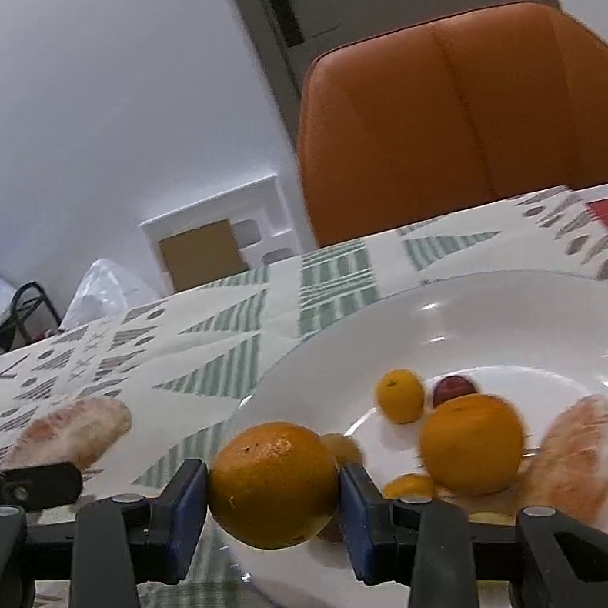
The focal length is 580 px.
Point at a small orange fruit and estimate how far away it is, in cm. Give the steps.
Position in the image: (274, 475)
Edge pixels: (273, 422), (273, 548)
Apparent size = 548 - 422 = 126 px
Physical size ≈ 3.1 cm
Depth = focal length · physical size / apparent size = 580 · 3.1 / 126 = 14.3 cm
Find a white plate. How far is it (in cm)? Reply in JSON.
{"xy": [539, 339], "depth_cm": 25.7}
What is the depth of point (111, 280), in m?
1.682
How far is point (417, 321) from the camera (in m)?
0.292
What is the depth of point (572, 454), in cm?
18.4
